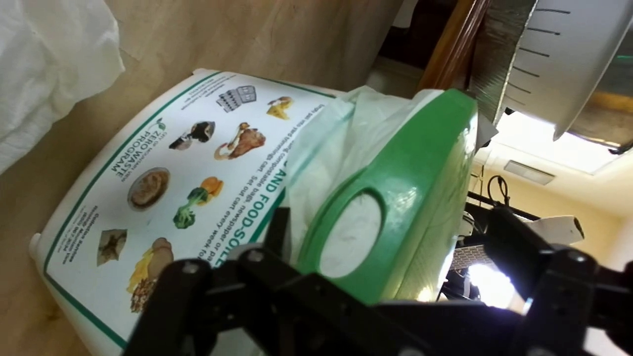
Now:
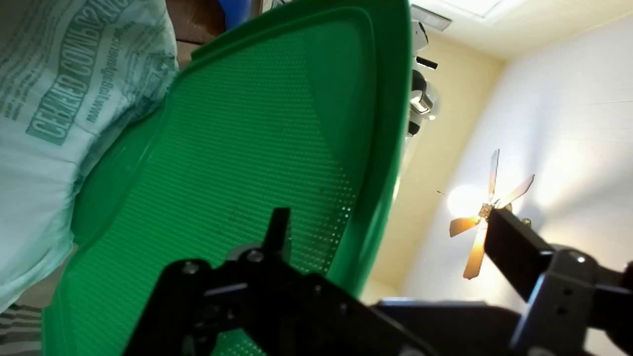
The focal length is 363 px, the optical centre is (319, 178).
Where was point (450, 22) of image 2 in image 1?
[553, 177]
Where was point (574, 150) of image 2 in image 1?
out of view
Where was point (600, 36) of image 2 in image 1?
out of view
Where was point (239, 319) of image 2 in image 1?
on the gripper
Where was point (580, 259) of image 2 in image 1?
on the gripper
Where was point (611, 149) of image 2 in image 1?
out of view
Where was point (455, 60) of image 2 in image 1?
[562, 213]
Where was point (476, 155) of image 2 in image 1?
hidden
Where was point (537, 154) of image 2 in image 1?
out of view
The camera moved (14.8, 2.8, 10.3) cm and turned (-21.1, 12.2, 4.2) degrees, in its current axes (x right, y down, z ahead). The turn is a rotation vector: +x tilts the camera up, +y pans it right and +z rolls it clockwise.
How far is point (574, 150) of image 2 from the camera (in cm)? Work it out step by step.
In image 1: out of view, so can't triangulate
Estimated depth ≈ 225.1 cm
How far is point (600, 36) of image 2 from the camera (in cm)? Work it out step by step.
In image 1: out of view, so can't triangulate
Estimated depth ≈ 230.3 cm
